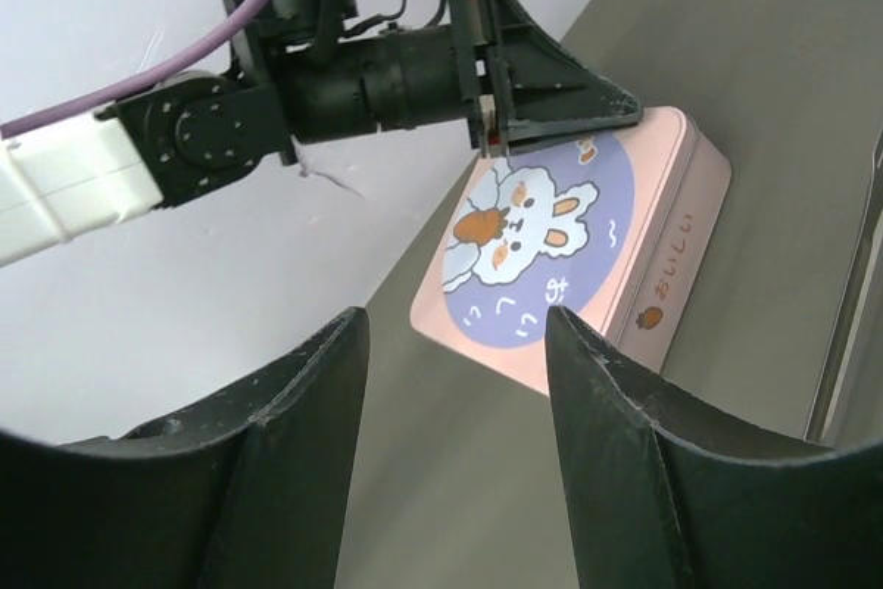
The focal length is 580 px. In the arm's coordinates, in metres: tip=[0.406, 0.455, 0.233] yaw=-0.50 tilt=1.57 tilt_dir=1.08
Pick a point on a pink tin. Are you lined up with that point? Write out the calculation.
Pink tin: at (596, 224)
Spot straight below the gripper: (774, 491)
Offset right in the picture ≈ -0.030 m
Offset up in the picture ≈ 0.141 m
Picture right, in the arm's axes = (cos(yaw), sin(yaw)) = (cos(-0.50), sin(-0.50)) = (0.878, -0.479)
Picture up, in the arm's axes = (-sin(yaw), cos(yaw)) = (0.479, 0.878)
Move = offset right × picture right + offset up × picture up = -0.030 × (0.878, -0.479) + 0.141 × (0.479, 0.878) = (0.041, 0.138) m
New position = tip + move = (0.406, 0.455) + (0.041, 0.138) = (0.447, 0.593) m
Distance to move = √(0.041² + 0.138²) = 0.144 m
Lined up (within 0.02 m)? 0.144 ≥ 0.02, so no
